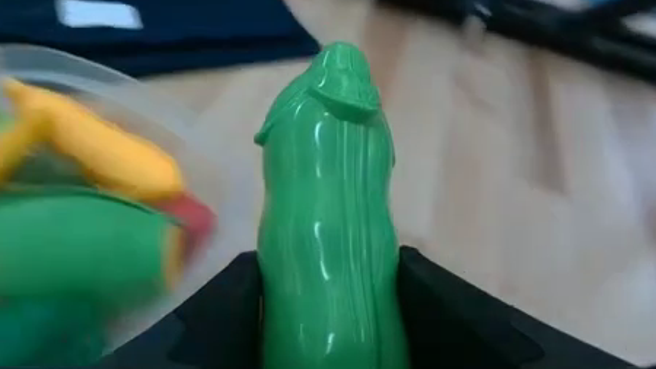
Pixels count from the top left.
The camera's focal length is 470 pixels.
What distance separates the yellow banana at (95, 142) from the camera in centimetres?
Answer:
Close to 20.6 cm.
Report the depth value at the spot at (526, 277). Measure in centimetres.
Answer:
About 26.7 cm.
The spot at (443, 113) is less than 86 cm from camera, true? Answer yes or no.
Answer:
yes
